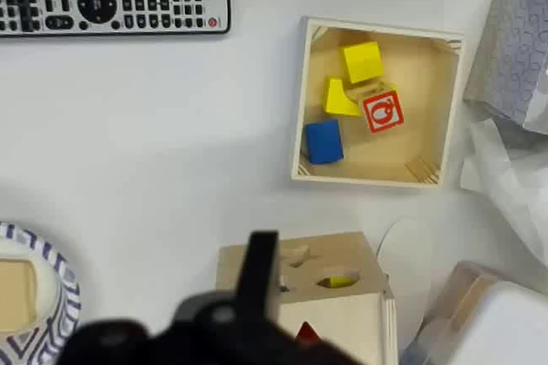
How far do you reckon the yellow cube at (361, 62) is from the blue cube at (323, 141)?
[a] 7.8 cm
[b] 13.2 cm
a
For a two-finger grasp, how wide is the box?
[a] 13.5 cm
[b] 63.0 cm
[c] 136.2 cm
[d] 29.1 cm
a
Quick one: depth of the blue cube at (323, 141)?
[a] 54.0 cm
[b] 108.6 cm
a
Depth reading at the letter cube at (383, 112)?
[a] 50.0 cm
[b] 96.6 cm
a
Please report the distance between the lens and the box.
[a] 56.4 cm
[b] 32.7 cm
a
